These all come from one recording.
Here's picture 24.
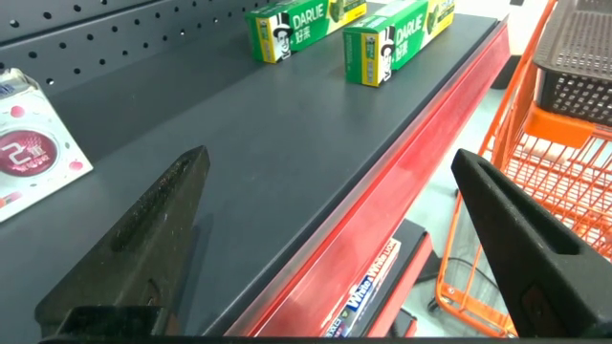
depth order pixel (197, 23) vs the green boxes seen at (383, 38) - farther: pixel (197, 23)
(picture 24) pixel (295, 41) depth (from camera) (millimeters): 304
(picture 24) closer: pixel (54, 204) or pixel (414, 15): pixel (54, 204)
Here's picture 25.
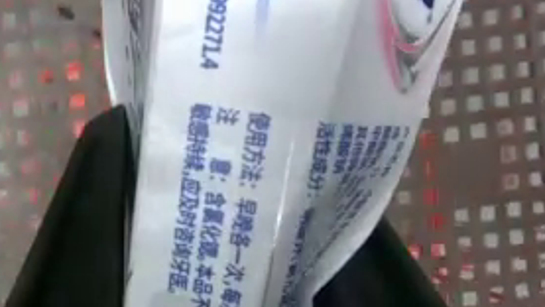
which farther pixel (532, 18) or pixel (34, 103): pixel (532, 18)
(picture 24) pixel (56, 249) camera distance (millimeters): 151
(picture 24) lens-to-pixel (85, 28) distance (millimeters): 281
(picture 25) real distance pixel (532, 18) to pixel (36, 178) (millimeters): 201
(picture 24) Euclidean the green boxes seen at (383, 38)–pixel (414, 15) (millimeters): 56
